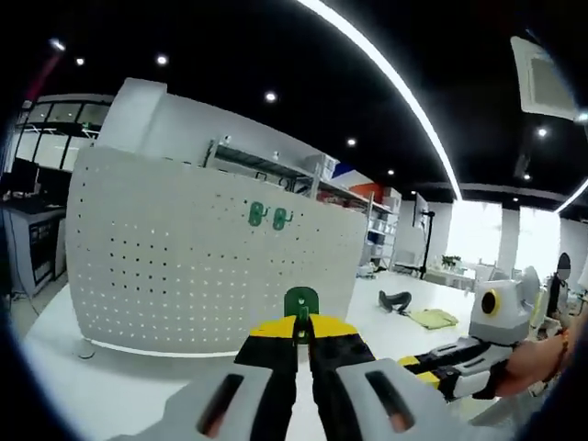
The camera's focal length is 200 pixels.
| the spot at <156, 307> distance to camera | 25 centimetres. |
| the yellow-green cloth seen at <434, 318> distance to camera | 64 centimetres. |
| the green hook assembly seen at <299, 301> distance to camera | 13 centimetres. |
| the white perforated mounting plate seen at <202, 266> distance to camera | 30 centimetres. |
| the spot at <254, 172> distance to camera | 287 centimetres. |
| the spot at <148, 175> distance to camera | 23 centimetres. |
